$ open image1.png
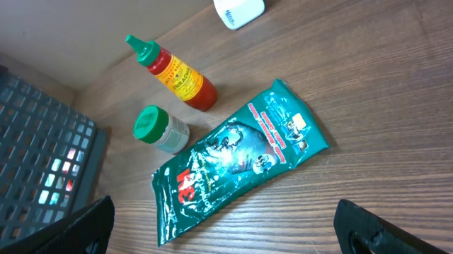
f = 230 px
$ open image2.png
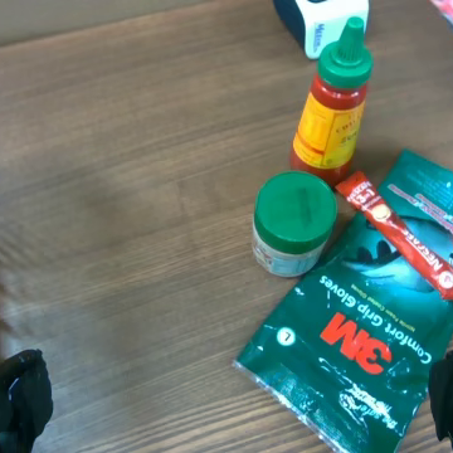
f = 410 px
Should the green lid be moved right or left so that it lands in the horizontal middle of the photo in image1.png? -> right
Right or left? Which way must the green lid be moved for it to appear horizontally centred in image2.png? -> left
